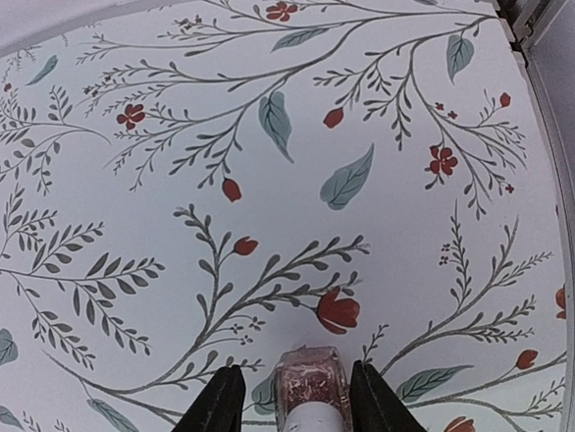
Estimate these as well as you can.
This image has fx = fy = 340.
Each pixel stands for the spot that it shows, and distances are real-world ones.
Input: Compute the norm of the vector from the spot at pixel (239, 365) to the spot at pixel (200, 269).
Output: around 4.0 cm
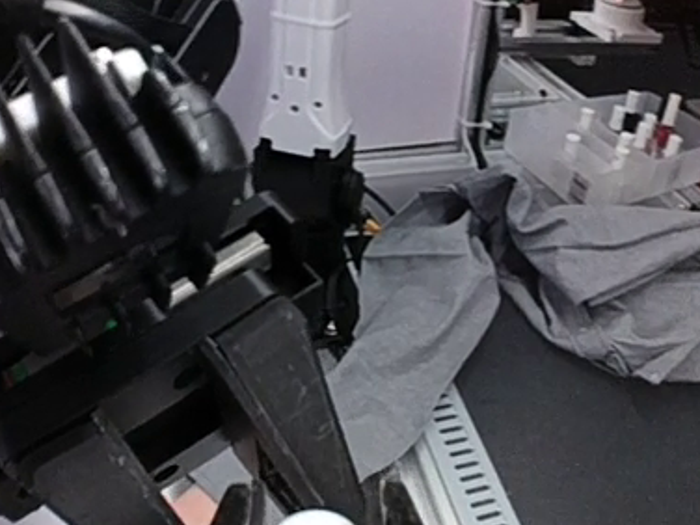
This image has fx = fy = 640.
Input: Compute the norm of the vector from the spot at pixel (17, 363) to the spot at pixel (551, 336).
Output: around 47.6 cm
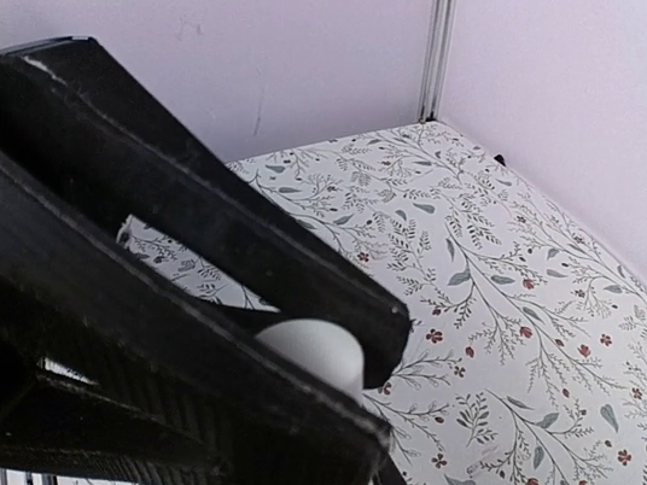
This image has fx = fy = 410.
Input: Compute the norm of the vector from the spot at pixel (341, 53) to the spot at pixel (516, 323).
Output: around 51.1 cm
